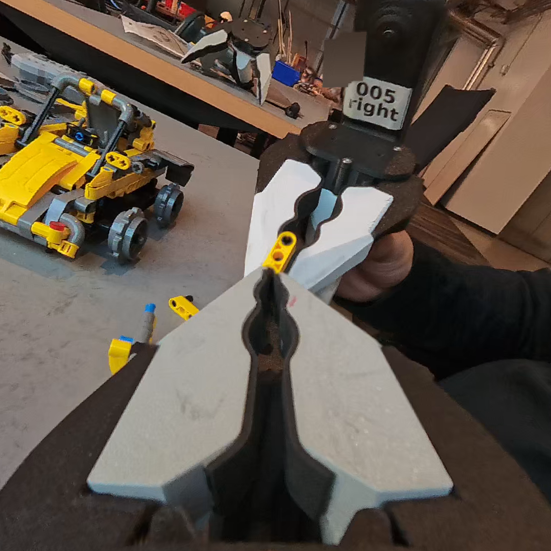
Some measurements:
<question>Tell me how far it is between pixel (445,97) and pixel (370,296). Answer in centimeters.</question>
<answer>about 132.7 cm</answer>
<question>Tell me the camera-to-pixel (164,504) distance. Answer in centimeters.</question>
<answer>about 5.9 cm</answer>
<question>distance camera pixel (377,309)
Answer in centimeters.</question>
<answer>about 33.2 cm</answer>
